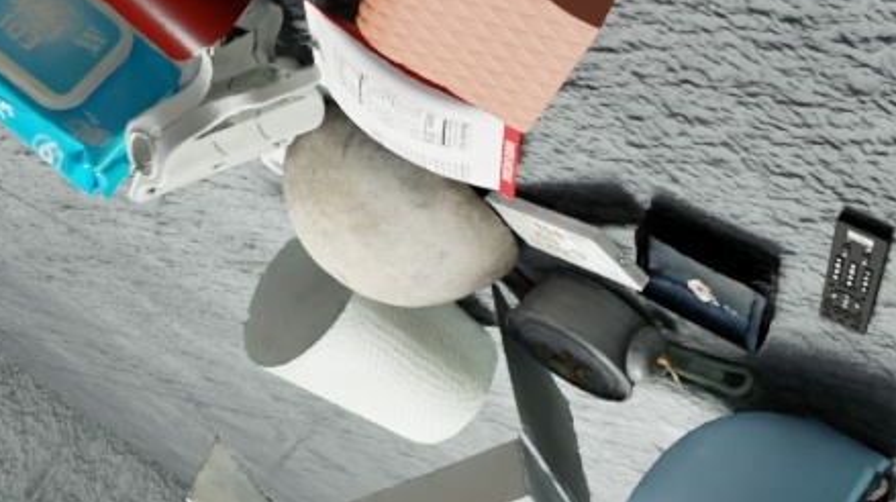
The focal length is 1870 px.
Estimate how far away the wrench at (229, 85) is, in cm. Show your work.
Edge pixels: (222, 84), (277, 169)
Actual size parallel to the image plane ≈ 6.9 cm
Size in the image = √((277 − 222)² + (169 − 84)²) = 101 px
Distance from the camera = focal length × actual size ÷ size in the image = 1870 × 6.9 ÷ 101 = 127.8 cm
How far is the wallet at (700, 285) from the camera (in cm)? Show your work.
Edge pixels: (636, 235), (775, 308)
Actual size parallel to the image plane ≈ 9.6 cm
Size in the image = √((775 − 636)² + (308 − 235)²) = 157 px
Distance from the camera = focal length × actual size ÷ size in the image = 1870 × 9.6 ÷ 157 = 114.3 cm
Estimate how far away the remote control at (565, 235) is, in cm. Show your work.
Edge pixels: (485, 202), (639, 266)
Actual size parallel to the image plane ≈ 10.5 cm
Size in the image = √((639 − 485)² + (266 − 202)²) = 167 px
Distance from the camera = focal length × actual size ÷ size in the image = 1870 × 10.5 ÷ 167 = 117.6 cm
